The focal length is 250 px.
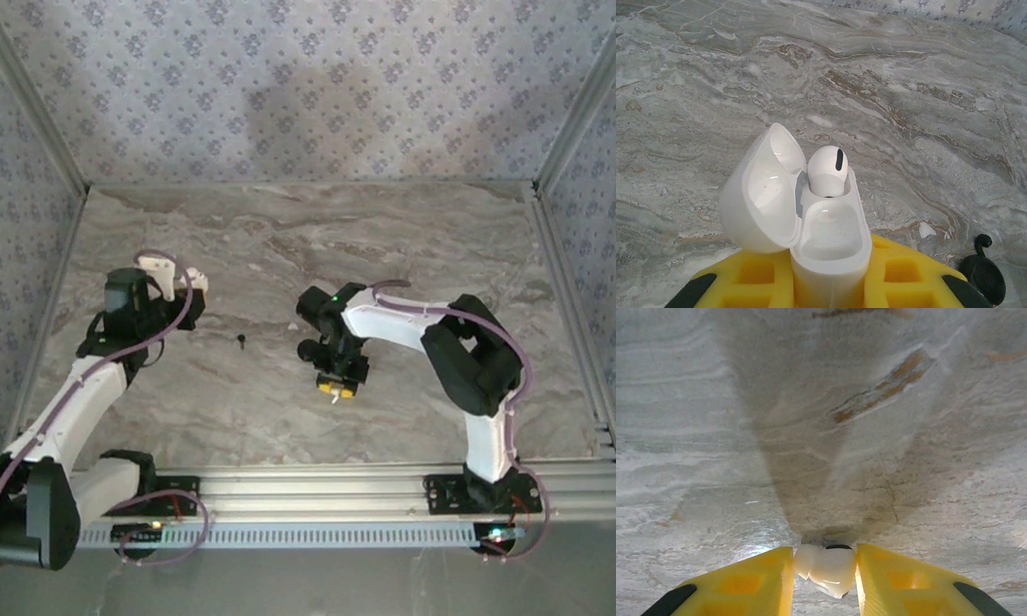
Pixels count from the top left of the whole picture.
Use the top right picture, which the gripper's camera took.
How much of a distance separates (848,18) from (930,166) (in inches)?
11.77

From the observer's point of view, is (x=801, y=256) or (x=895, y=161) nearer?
(x=801, y=256)

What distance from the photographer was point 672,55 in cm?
30.1

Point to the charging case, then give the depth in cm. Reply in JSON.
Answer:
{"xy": [831, 253], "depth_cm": 6.4}

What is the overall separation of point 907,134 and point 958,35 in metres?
0.342

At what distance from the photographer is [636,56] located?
286mm

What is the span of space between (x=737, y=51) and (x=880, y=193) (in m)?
0.261

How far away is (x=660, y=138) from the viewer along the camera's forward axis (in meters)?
0.249

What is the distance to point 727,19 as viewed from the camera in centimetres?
35.9

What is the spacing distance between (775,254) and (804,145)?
226mm

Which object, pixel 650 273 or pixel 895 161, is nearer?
pixel 650 273

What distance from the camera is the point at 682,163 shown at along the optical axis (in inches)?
9.54

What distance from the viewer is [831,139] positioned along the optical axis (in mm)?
307

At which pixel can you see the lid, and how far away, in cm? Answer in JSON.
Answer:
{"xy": [760, 192], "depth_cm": 6.3}

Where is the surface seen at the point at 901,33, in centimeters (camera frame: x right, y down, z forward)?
(15.4, -22.9, 47.4)

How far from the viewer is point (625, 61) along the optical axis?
28.0cm

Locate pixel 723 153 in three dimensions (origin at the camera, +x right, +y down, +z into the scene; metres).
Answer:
(-0.100, 0.000, 0.260)

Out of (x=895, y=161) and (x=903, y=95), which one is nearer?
(x=895, y=161)

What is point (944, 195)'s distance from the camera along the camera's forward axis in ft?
1.034

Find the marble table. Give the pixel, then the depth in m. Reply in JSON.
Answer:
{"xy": [925, 97], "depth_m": 0.401}
